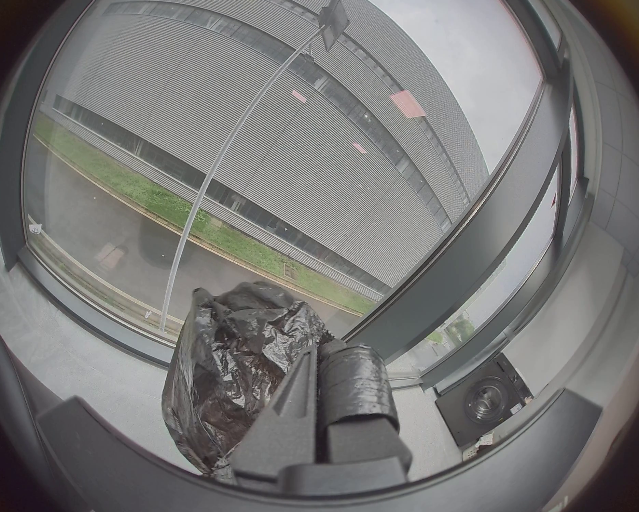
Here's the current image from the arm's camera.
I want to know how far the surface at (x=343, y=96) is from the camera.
13.2 inches

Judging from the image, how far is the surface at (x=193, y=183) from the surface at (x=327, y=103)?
14.8 inches

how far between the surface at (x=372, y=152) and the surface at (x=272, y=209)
11.6 inches

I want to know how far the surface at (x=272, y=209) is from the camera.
16.1 inches

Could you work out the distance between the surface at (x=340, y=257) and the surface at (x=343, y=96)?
16.2 inches

